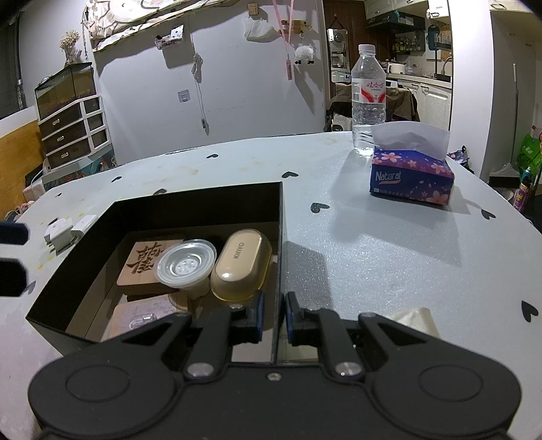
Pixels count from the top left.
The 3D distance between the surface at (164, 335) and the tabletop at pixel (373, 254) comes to 21.6 centimetres.
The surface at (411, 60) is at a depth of 216.6 centimetres.
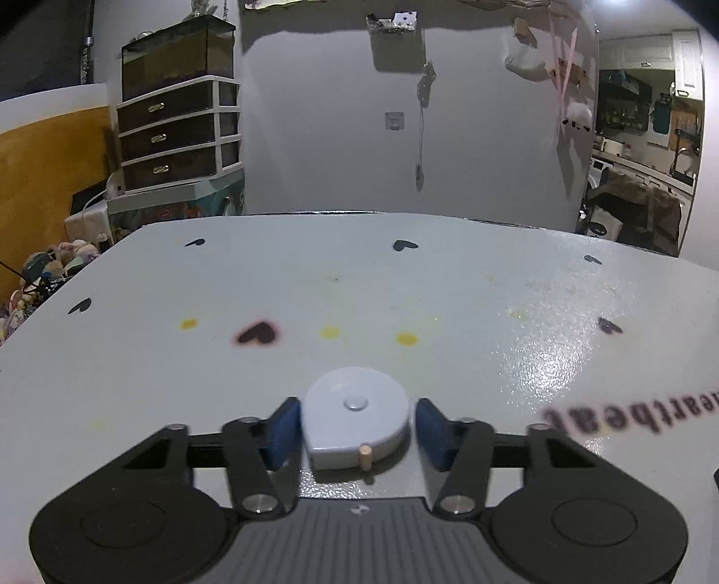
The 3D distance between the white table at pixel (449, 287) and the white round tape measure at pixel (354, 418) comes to 17.2 centimetres.
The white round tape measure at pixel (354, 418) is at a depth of 14.8 centimetres.
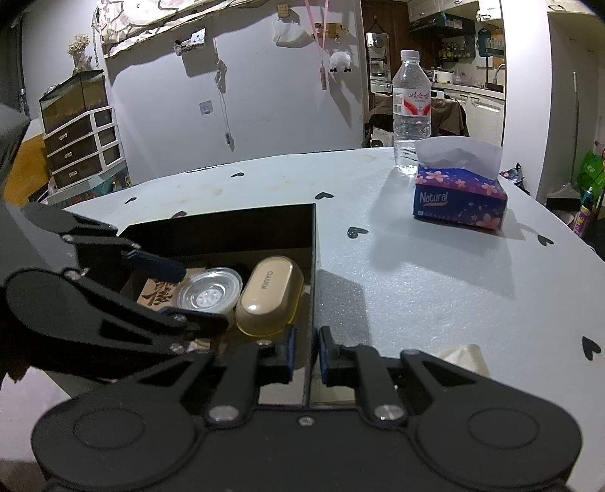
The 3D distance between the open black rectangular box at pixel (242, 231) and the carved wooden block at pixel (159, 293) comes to 9.6 centimetres.
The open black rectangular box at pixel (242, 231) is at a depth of 25.0 centimetres.
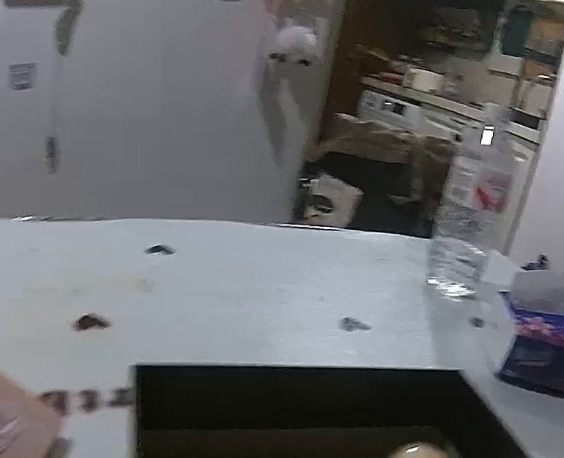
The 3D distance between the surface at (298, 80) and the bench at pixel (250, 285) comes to 81.2 centimetres.
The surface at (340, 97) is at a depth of 333.2 centimetres.
